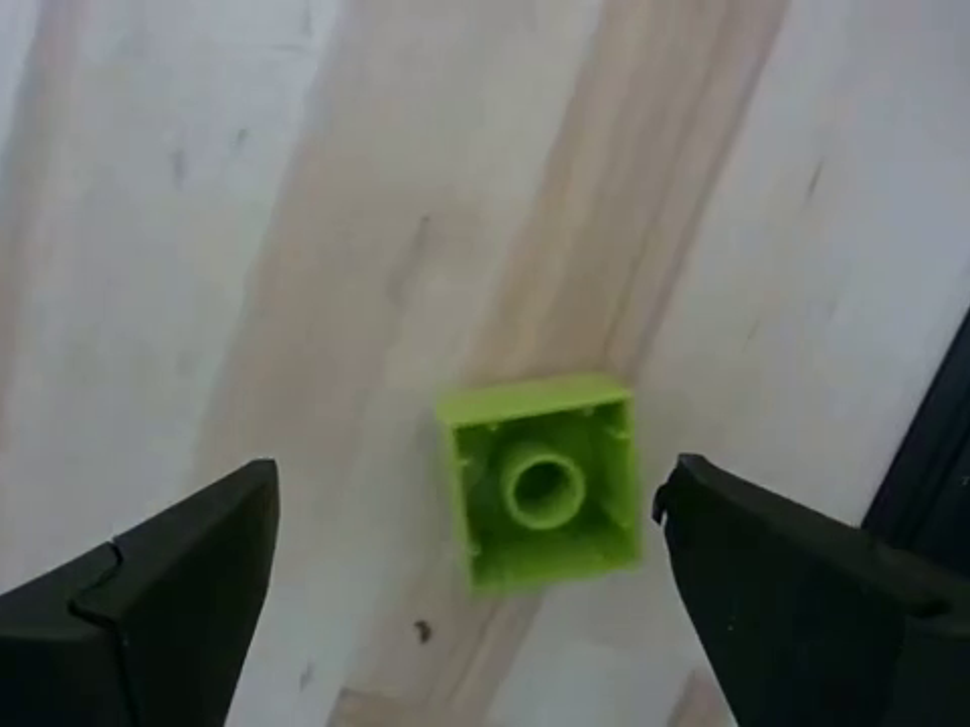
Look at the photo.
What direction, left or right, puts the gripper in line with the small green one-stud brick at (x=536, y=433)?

The answer is right.

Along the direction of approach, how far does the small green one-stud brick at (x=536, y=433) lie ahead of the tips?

Approx. 10 mm.

